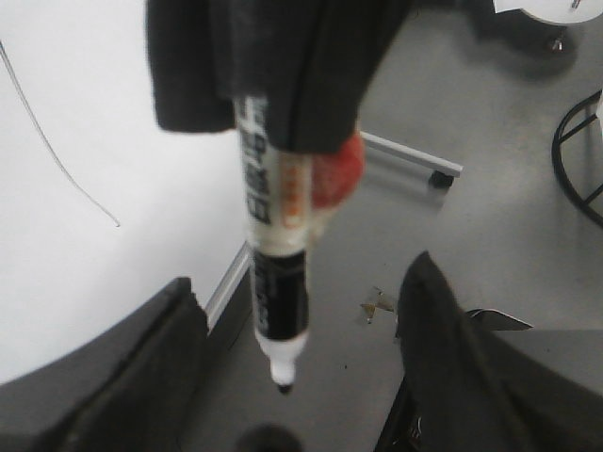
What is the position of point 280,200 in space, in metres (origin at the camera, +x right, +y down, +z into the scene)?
(-0.004, -0.001, 0.083)

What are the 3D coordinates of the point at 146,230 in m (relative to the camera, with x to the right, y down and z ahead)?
(-0.121, 0.019, 0.359)

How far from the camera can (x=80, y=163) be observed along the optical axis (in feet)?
1.062

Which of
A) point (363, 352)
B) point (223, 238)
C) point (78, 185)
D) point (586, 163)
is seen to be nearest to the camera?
point (78, 185)

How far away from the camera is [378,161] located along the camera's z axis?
4.382 feet

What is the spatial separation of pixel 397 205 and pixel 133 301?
3.244 feet

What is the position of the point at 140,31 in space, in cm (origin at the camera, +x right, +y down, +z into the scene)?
(-11.8, -12.7, 34.0)

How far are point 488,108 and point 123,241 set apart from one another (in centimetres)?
130.9

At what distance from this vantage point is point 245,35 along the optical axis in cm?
6.5

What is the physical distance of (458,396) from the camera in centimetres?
8.5

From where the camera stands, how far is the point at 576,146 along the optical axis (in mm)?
1316

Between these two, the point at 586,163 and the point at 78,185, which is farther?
the point at 586,163

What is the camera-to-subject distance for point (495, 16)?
5.234ft

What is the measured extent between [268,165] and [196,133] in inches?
0.60

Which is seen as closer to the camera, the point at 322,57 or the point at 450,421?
the point at 322,57

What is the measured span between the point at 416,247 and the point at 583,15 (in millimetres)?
844

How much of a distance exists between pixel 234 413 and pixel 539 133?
112.2 cm

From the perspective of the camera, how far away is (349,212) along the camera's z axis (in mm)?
1262

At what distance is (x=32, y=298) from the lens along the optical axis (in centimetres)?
31.0

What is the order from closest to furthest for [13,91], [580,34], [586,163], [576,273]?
[13,91]
[576,273]
[586,163]
[580,34]

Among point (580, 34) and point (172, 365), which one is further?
point (580, 34)

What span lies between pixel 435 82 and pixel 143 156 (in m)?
1.299

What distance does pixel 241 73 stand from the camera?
0.219 feet
